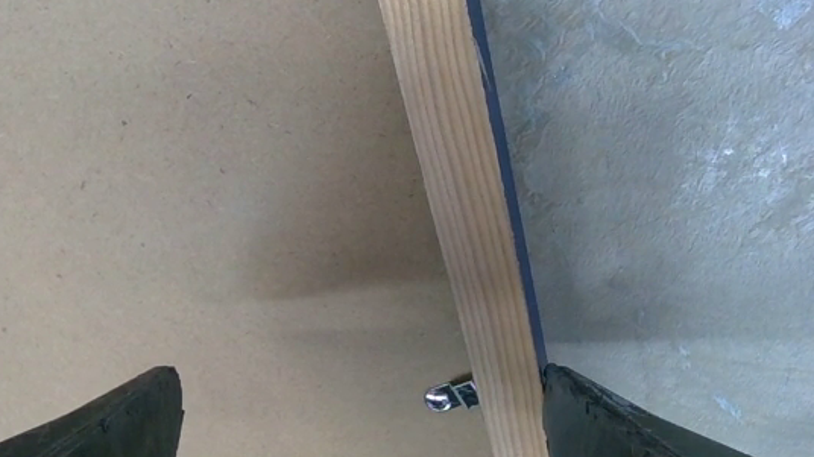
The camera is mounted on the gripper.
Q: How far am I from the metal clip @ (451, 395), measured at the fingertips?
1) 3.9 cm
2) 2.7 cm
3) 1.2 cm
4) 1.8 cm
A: 1
